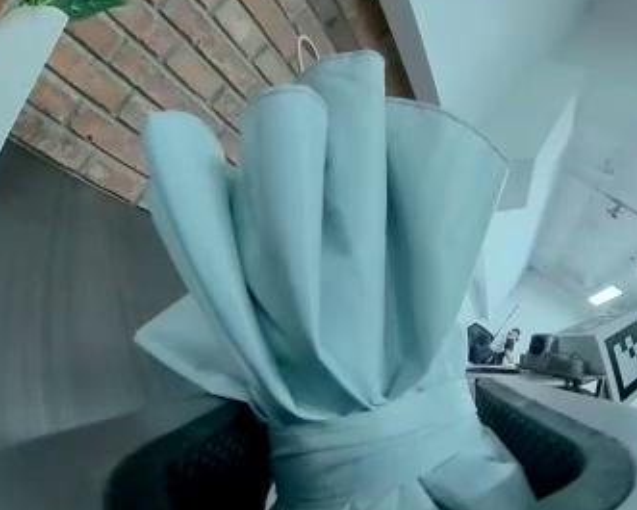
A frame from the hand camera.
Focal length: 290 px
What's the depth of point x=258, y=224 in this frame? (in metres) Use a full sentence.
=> In this image, the depth of point x=258, y=224 is roughly 0.076 m.
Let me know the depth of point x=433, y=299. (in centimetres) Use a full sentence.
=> Point x=433, y=299 has a depth from the camera of 7.5 cm.
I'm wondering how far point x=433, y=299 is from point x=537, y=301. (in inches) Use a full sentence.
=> A string stretched from point x=537, y=301 to point x=433, y=299 would measure 213.8 in.
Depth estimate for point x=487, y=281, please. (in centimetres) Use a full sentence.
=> Relative to the camera, point x=487, y=281 sits at a depth of 260.3 cm.
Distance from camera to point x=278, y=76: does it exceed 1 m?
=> No.
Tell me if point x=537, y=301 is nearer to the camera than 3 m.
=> No.
